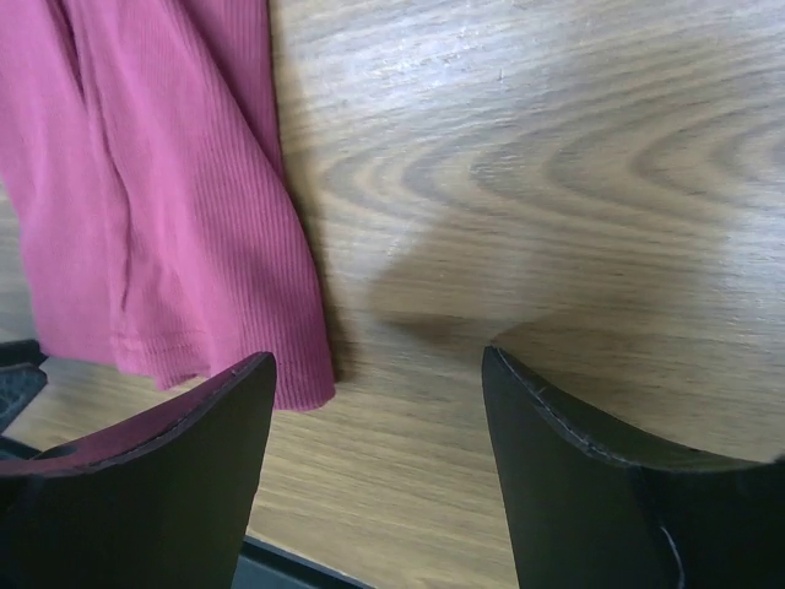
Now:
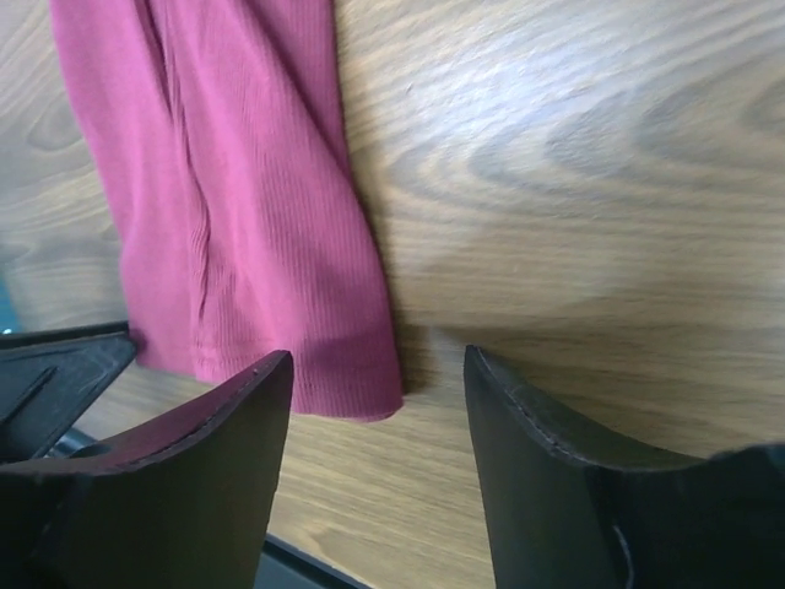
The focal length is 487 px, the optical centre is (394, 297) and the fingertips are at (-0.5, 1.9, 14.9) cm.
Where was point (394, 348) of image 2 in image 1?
[327, 342]
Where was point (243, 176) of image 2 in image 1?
[171, 171]
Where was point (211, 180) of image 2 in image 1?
[132, 170]
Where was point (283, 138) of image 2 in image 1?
[218, 140]
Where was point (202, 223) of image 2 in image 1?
[123, 213]
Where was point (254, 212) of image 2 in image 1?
[185, 210]
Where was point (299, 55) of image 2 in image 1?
[234, 58]
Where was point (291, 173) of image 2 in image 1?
[226, 176]
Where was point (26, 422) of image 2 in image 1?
out of view
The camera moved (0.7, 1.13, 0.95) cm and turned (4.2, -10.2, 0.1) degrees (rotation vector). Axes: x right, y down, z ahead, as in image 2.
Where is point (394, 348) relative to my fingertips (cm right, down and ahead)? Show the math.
Match in image 1: (327, 342)
Lens distortion: small
Without the rotation = (327, 342) rotated by (-4.2, 10.2, -0.1) degrees = (414, 378)
Disparity in y = 378 - 348 = 30 px
Pixels from centre = 378 - 297 = 81 px
Depth = (focal length * move down - pixels from centre * move ahead) / disparity = (487 * 1.13 - 81 * 0.95) / 30 = (550.31 - 76.95) / 30 = 473.36 / 30 = 15.8 cm
Right of the camera = (x - centre x) * depth / focal length = (394 - 394) * 15.8 / 487 = 0.0 cm
Down from the camera = (y - centre y) * depth / focal length = (348 - 297) * 15.8 / 487 = 1.7 cm
From the fingertips = (right, down, depth) - fingertips = (0.0, 1.7, 15.8) - (-0.5, 1.9, 14.9) = (0.5, -0.2, 0.9) cm
Is that point where the fingertips would close? maybe
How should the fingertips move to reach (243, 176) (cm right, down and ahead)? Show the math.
Match in image 1: (171, 171)
Lens distortion: small
Without the rotation = (171, 171) rotated by (-4.2, 10.2, -0.1) degrees = (271, 215)
Disparity in y = 215 - 176 = 39 px
Pixels from centre = 215 - 297 = -82 px
Depth = (focal length * move down - pixels from centre * move ahead) / disparity = (487 * 1.13 - (-82) * 0.95) / 39 = (550.31 - (-77.9)) / 39 = 628.21 / 39 = 16.1 cm
Right of the camera = (x - centre x) * depth / focal length = (243 - 394) * 16.1 / 487 = -5.0 cm
Down from the camera = (y - centre y) * depth / focal length = (176 - 297) * 16.1 / 487 = -4.0 cm
From the fingertips = (right, down, depth) - fingertips = (-5.0, -4.0, 16.1) - (-0.5, 1.9, 14.9) = (-4.5, -5.9, 1.2) cm
Is that point where the fingertips would close? no
